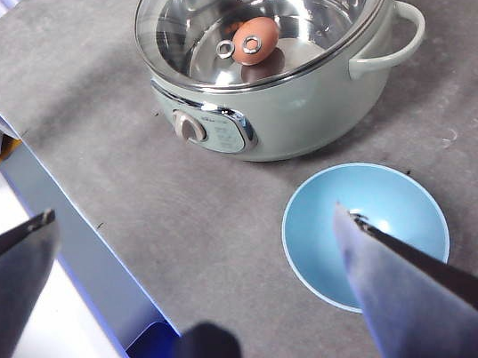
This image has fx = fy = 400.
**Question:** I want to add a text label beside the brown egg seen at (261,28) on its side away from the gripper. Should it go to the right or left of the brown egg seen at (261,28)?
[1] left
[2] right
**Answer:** [2]

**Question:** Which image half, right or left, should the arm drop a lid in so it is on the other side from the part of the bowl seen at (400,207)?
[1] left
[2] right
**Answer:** [1]

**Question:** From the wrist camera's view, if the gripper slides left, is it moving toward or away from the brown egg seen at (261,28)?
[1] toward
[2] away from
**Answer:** [2]

